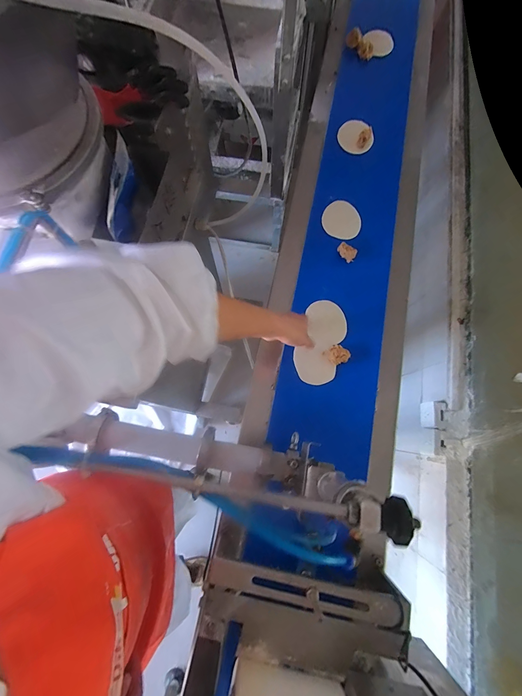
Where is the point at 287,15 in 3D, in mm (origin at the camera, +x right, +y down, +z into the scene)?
(59, -734, 643)

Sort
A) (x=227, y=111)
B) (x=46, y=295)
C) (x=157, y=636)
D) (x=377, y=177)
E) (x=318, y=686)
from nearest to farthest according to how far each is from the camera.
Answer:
(x=46, y=295)
(x=318, y=686)
(x=157, y=636)
(x=377, y=177)
(x=227, y=111)

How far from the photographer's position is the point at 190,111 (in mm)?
629

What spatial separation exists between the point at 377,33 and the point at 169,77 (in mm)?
681

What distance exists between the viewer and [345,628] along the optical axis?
410mm

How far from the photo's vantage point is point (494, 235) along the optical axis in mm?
1098

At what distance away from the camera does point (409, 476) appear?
3.728 ft

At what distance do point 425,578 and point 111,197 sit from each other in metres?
1.336

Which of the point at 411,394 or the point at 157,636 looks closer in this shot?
the point at 157,636

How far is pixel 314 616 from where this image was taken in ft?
1.332

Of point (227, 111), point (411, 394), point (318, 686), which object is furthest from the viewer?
point (411, 394)

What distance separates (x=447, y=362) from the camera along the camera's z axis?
1.033 m

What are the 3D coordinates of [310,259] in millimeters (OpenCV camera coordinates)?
(113, -202, 663)

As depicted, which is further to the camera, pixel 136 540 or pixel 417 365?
pixel 417 365

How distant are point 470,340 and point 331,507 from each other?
3.432 feet

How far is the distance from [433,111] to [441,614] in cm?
203.0

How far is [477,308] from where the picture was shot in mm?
1036

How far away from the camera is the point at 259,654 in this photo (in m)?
0.425

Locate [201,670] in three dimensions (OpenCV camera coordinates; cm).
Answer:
(-8.1, 43.9, 39.7)

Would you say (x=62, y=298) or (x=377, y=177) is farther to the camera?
(x=377, y=177)

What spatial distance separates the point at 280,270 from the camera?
64.8 cm

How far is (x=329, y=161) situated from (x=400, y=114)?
22.8 centimetres

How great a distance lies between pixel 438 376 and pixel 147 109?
3.734ft
